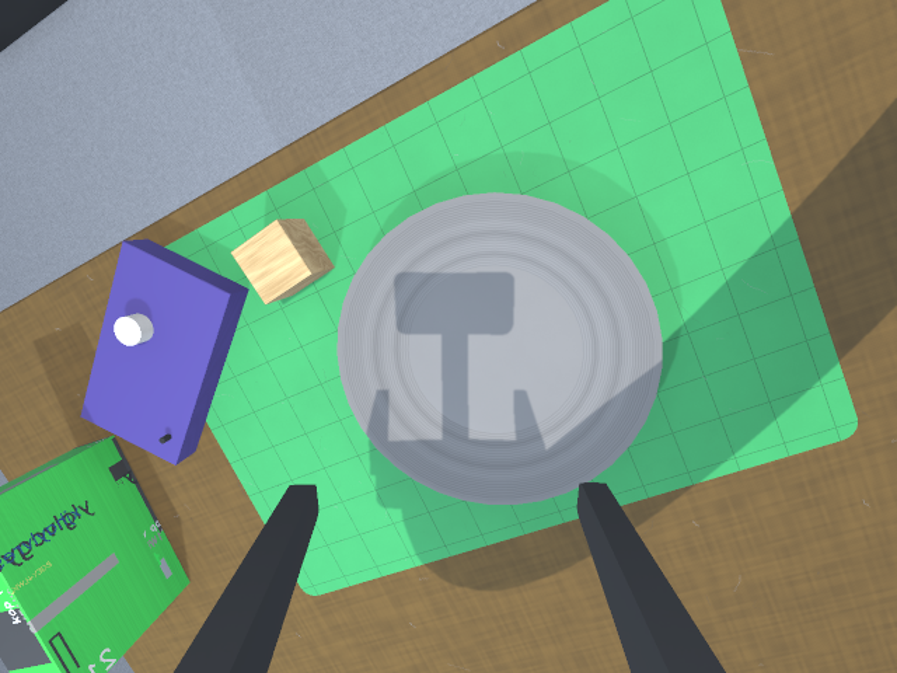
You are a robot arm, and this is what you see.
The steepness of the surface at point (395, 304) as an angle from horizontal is 24 deg.
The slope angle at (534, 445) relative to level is 23 deg.
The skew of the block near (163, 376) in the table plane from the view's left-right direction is 65 deg.
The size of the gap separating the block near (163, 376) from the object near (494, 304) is 0.072 m.
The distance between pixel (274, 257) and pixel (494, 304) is 0.132 m.
